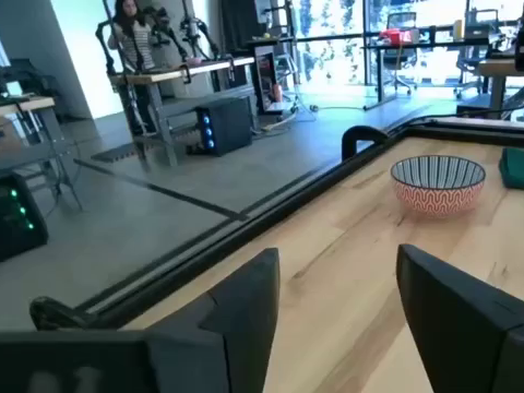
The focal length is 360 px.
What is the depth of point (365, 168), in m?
0.66
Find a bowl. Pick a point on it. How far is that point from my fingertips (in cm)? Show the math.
Where the fingertips would meet: at (336, 262), depth ≈ 11.0 cm
Bowl: at (442, 194), depth ≈ 43.9 cm
Forward = object depth − fingertip depth = 43.9 − 11.0 = 32.9 cm
Right of the fingertips ≈ 16.3 cm
Down from the fingertips ≈ -2.6 cm
Distance = √(forward² + right² + down²) = √(32.9² + 16.3² + (-2.6)²) = 36.8 cm
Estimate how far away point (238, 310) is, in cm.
6.6
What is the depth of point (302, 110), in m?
4.57
